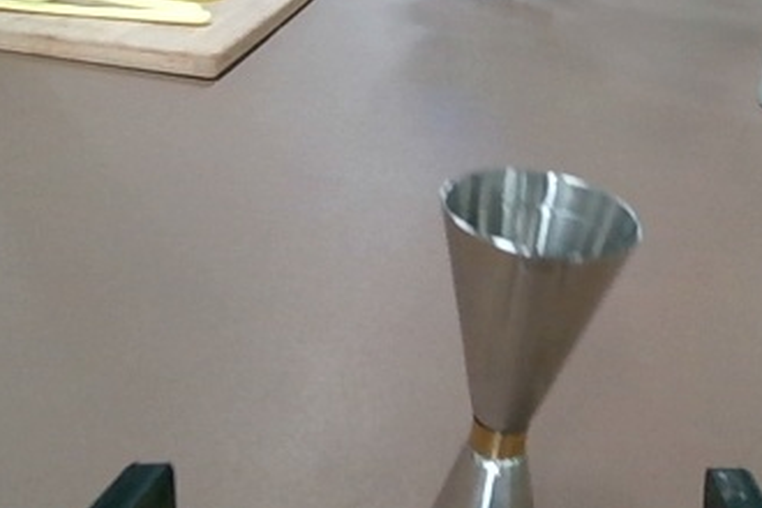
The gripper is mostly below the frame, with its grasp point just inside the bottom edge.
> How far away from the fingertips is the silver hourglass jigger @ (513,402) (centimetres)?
5.4 cm
